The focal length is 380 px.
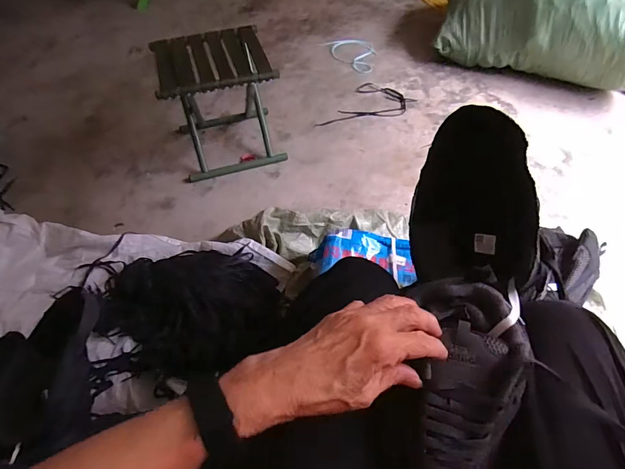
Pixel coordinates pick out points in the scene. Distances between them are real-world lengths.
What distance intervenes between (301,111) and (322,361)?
1.211 metres

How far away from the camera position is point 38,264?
0.998 meters

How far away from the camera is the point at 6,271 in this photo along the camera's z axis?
3.094 ft

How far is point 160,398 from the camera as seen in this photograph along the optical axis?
2.400ft

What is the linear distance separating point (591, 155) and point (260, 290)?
1.151 meters

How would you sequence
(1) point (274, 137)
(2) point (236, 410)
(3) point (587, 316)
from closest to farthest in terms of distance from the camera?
(2) point (236, 410) < (3) point (587, 316) < (1) point (274, 137)

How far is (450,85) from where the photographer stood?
56.92 inches

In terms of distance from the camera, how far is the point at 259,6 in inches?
74.73

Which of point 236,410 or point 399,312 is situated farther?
point 399,312

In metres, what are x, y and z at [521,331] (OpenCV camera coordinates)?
(0.203, 0.094, 0.370)

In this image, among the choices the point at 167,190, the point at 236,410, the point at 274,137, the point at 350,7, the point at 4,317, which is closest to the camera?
the point at 236,410

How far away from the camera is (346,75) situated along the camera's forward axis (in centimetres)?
148.2

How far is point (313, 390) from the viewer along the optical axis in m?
0.261

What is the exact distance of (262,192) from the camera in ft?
3.703

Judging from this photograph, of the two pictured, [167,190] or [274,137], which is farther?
[274,137]

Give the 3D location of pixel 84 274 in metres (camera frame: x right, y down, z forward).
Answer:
(-0.563, 0.100, 0.932)

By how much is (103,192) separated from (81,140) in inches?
10.69

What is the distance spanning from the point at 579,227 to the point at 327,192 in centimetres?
71.4

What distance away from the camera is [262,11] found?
1.876m

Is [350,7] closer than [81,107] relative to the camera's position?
No

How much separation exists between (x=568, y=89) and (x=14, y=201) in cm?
194.8

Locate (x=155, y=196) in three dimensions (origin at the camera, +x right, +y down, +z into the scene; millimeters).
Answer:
(-466, -112, 1120)

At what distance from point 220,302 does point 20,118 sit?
1129mm
